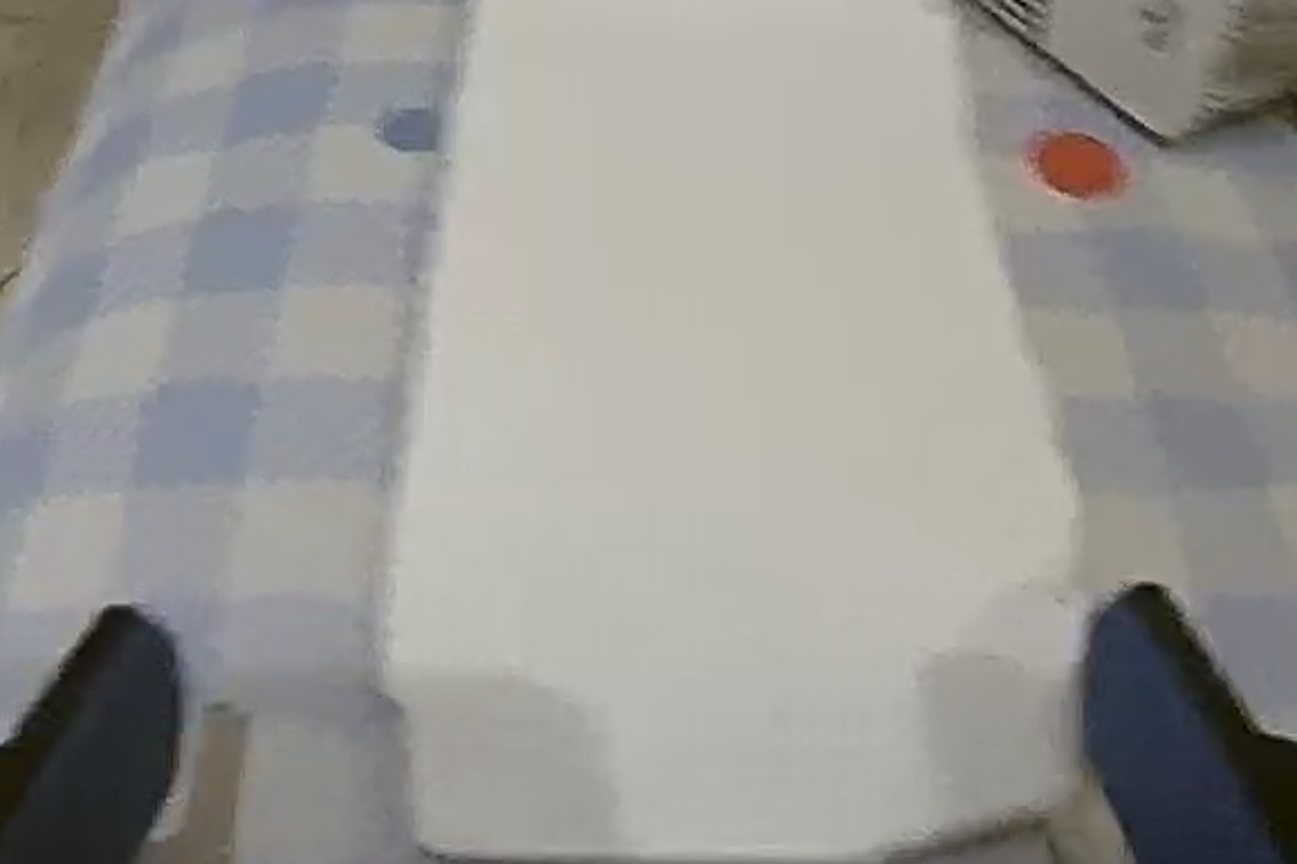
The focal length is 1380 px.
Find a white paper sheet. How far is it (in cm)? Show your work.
Pixel: (725, 333)
Edges: (412, 347), (1042, 373)
Size in the image = √((1042 − 412)² + (373 − 347)²) = 631 px
True size ≈ 7.9 cm
Distance = focal length × true size / size in the image = 1380 × 7.9 / 631 = 17.3 cm
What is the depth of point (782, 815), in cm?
12.8
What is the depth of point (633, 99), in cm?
20.1
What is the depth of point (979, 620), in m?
0.14
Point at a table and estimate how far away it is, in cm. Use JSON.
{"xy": [232, 108], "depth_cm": 19.8}
